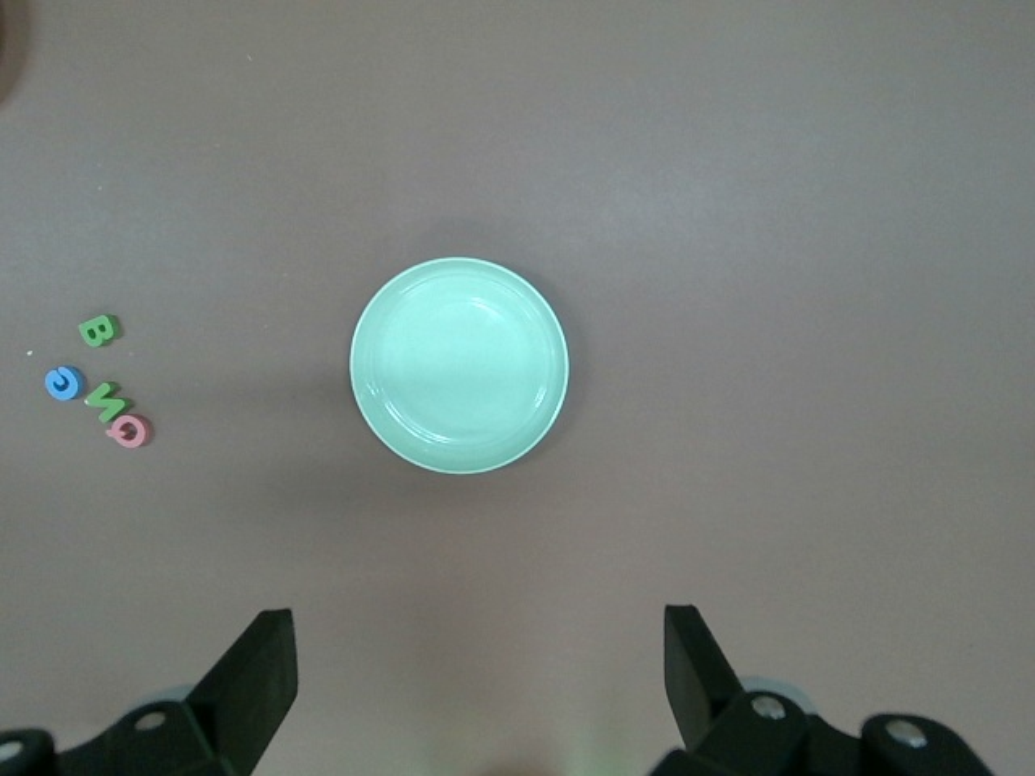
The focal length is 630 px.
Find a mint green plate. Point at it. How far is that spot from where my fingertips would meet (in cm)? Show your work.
Where the fingertips would meet: pixel (480, 618), depth ≈ 16.4 cm
Mint green plate: pixel (458, 364), depth ≈ 58.9 cm
Ahead = object depth - fingertip depth = 58.9 - 16.4 = 42.5 cm
Right of the fingertips ≈ -4.8 cm
Down from the fingertips ≈ -8.4 cm
Straight-line distance = √(ahead² + right² + down²) = √(42.5² + (-4.8)² + (-8.4)²) = 43.6 cm
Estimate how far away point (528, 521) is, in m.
0.617
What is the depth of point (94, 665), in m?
0.660
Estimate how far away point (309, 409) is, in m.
0.604
